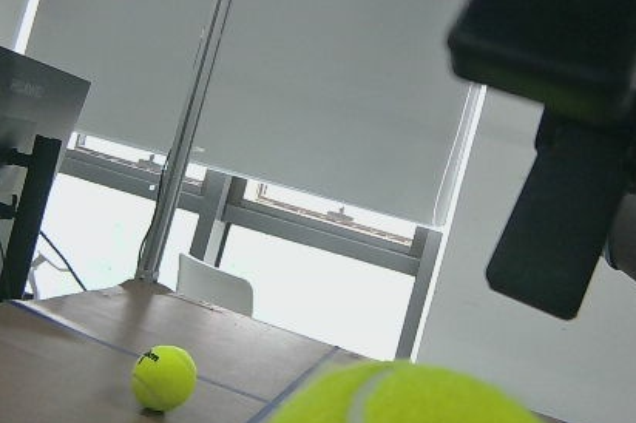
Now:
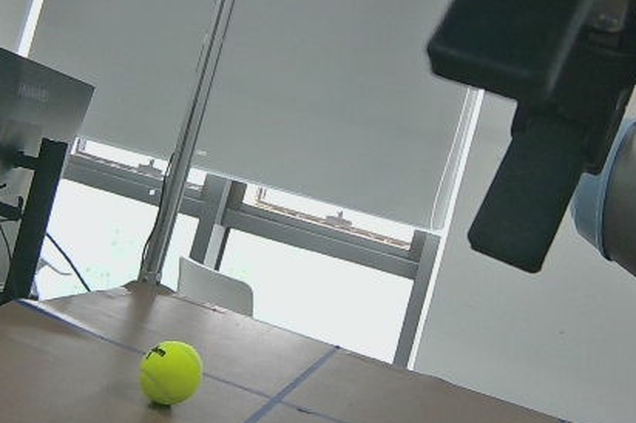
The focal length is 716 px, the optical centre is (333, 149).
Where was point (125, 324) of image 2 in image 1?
[120, 326]
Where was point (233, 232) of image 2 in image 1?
[234, 228]
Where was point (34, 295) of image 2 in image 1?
[29, 294]
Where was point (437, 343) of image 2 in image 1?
[438, 342]
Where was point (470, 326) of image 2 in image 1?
[471, 324]
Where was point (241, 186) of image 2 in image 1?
[241, 181]
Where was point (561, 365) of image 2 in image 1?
[563, 363]
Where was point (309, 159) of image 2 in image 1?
[310, 155]
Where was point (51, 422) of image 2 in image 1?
out of view
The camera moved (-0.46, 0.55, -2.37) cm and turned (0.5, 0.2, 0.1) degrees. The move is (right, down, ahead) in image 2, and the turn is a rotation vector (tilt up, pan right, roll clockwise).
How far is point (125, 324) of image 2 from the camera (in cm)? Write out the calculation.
Match in image 1: (120, 326)
Lens distortion: small
With the camera's turn undone = (120, 326) rotated by (-0.5, -0.2, -0.1) degrees = (117, 333)
Disparity in y = 333 - 324 = 9 px, too small to triangulate
Estimated depth ~ 104.9 cm
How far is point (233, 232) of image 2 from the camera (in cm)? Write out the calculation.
Match in image 1: (234, 228)
Lens distortion: small
With the camera's turn undone = (234, 228) rotated by (-0.5, -0.2, -0.1) degrees = (231, 235)
Disparity in y = 235 - 232 = 3 px, too small to triangulate
Estimated depth ~ 283.7 cm
